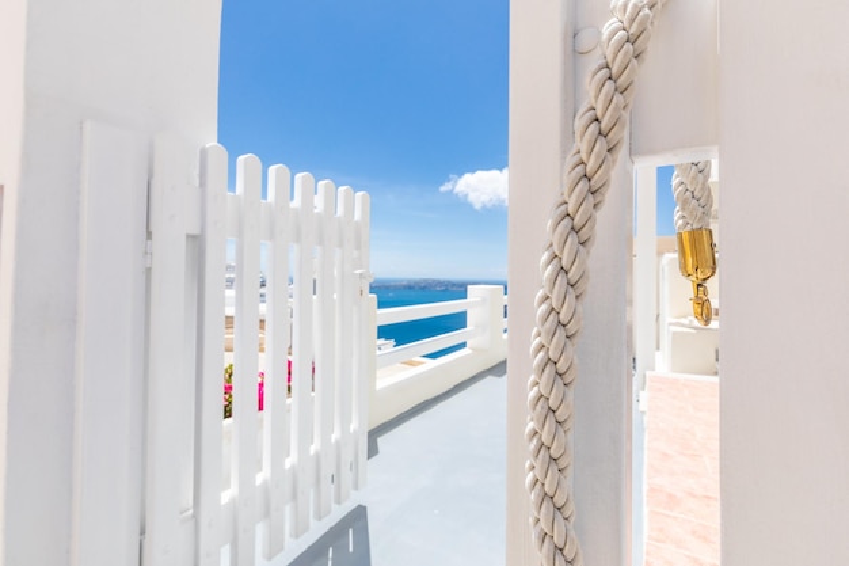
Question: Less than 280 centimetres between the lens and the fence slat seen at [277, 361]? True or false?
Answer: True

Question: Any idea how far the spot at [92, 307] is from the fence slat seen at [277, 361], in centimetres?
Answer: approx 45.3 centimetres

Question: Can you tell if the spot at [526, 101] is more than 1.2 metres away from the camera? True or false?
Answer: False

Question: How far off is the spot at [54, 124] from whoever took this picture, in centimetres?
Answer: The camera is 83.1 centimetres from the spot at [54, 124].

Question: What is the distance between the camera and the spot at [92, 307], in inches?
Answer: The depth is 34.1 inches.

